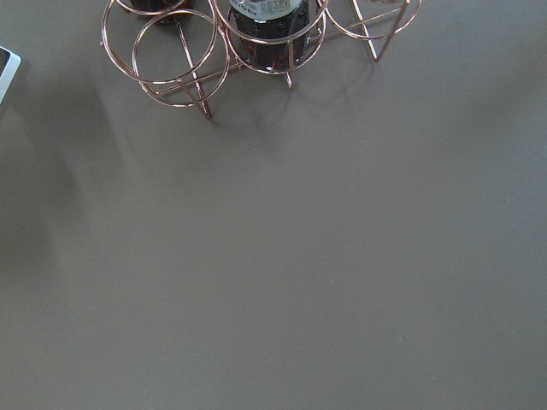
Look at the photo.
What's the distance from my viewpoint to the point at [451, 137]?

387 mm

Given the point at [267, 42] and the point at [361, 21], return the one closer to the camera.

the point at [267, 42]

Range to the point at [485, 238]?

381 mm

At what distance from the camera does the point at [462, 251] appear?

382 mm

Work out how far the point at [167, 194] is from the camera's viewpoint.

398 mm

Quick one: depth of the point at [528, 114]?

383 mm

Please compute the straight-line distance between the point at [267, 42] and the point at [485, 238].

271 mm

